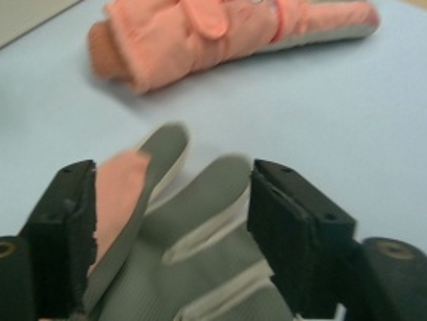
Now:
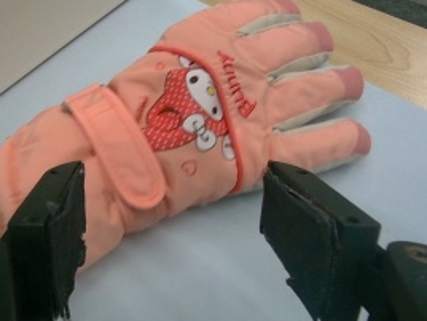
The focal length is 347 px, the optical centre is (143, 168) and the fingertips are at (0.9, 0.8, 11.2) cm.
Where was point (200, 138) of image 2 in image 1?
out of view
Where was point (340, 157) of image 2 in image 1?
[354, 22]
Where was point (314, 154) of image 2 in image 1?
[335, 17]
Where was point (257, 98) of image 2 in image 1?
out of view
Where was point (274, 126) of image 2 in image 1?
out of view
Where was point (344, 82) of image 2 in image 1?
out of view
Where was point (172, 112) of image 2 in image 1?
out of view
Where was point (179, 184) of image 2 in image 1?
[236, 25]
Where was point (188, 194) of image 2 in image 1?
[242, 34]
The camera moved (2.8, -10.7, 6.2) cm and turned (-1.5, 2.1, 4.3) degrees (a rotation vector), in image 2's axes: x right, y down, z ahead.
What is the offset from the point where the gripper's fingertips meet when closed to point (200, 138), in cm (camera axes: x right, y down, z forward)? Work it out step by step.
Match in image 1: out of view, so can't triangulate
Depth ≈ 15.5 cm
Right of the camera = (x - centre x) * depth / focal length = (200 - 143) * 15.5 / 347 = 2.5 cm
Down from the camera = (y - centre y) * depth / focal length = (138 - 168) * 15.5 / 347 = -1.3 cm
Offset = (right, down, depth) - fingertips = (2.5, -1.3, 15.5) - (0.9, 0.8, 11.2) = (1.6, -2.1, 4.3) cm
Between the fingers? no
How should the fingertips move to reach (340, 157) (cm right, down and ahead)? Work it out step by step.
Match in image 1: (354, 22)
Lens distortion: small
Corrected for the turn = (354, 22) rotated by (1.5, -2.1, -4.3) degrees = (328, -1)
Parallax in y = -1 - 157 = -158 px
Pixels from centre = -1 - 168 = -169 px
Depth = (focal length * move down - pixels from centre * move ahead) / parallax = (347 * (-10.7) - (-169) * 6.2) / (-158) = (-3712.9 - (-1047.8)) / (-158) = -2665.1 / (-158) = 16.9 cm
Right of the camera = (x - centre x) * depth / focal length = (340 - 143) * 16.9 / 347 = 9.6 cm
Down from the camera = (y - centre y) * depth / focal length = (157 - 168) * 16.9 / 347 = -0.5 cm
Offset = (right, down, depth) - fingertips = (9.6, -0.5, 16.9) - (0.9, 0.8, 11.2) = (8.7, -1.3, 5.7) cm
Between the fingers? no
